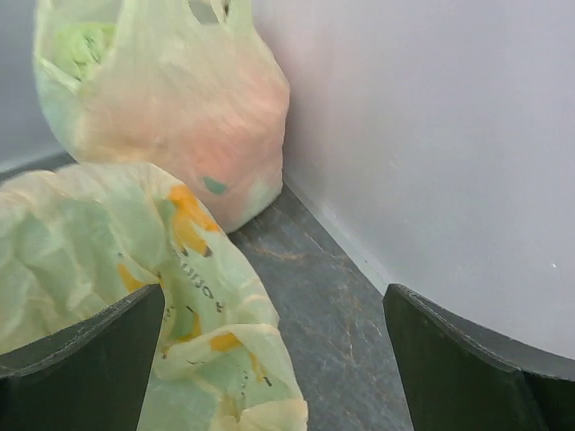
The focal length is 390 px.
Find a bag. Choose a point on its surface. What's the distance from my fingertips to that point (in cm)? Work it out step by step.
Where the fingertips would meet: at (274, 295), depth ≈ 14.9 cm
Bag: at (173, 84), depth ≈ 37.5 cm
Forward = object depth − fingertip depth = 37.5 − 14.9 = 22.6 cm
Right of the fingertips ≈ -10.0 cm
Down from the fingertips ≈ -17.2 cm
Total distance = √(forward² + right² + down²) = √(22.6² + (-10.0)² + (-17.2)²) = 30.1 cm
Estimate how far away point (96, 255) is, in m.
0.261
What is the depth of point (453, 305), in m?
0.487
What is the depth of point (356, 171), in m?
0.527
